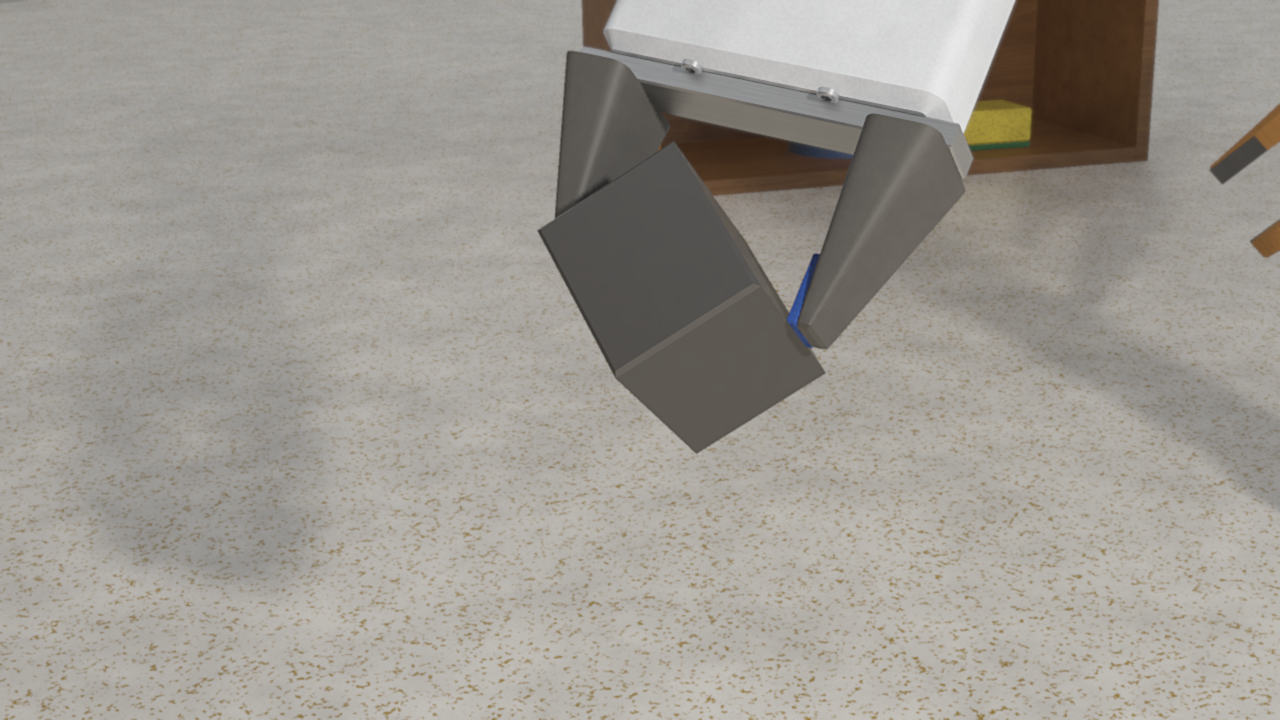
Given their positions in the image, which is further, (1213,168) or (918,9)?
(1213,168)

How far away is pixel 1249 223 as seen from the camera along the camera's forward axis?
1429 millimetres

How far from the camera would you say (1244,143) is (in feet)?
3.182

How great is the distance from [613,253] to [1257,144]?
72.0cm

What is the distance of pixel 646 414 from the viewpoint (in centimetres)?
97.8

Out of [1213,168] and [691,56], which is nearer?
[691,56]

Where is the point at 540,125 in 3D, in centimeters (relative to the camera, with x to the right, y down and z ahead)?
(-11.7, -27.7, 200.1)

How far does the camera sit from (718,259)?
1.129 feet

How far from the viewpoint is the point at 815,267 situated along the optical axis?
35.5cm

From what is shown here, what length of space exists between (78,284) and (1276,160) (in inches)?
45.37

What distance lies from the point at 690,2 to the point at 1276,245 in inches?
23.53

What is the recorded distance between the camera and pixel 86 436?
37.74 inches

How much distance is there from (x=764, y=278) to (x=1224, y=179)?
685 millimetres

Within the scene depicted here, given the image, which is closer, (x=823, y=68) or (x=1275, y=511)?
(x=823, y=68)

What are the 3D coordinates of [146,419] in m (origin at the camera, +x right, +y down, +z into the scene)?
(-0.287, 0.035, 0.986)

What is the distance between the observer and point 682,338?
0.343m

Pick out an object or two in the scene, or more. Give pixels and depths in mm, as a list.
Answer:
- block [678,301]: 344 mm

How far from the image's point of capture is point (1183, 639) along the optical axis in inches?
27.25
